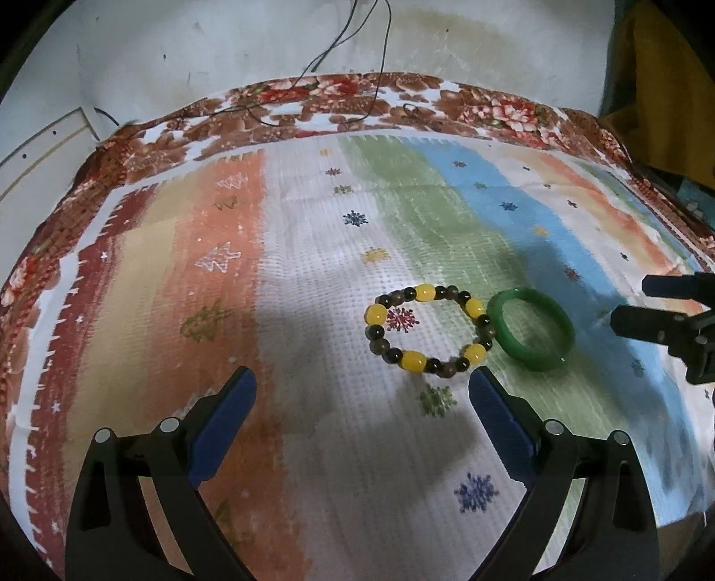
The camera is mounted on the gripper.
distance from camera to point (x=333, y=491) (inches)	4.2
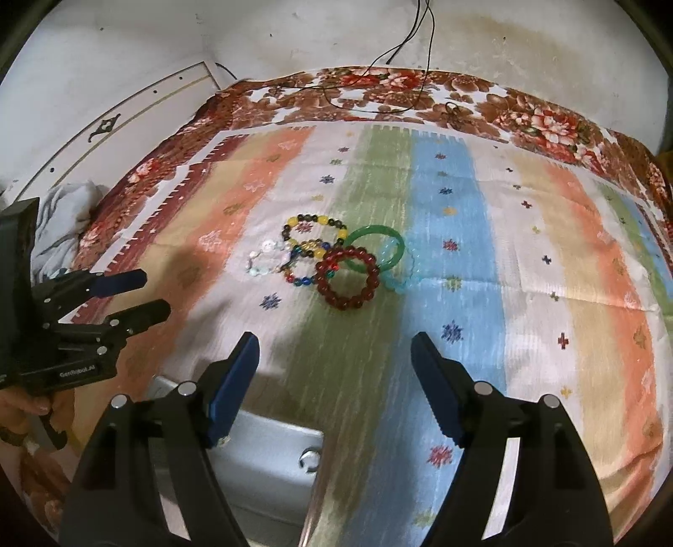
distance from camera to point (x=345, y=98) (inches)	25.4
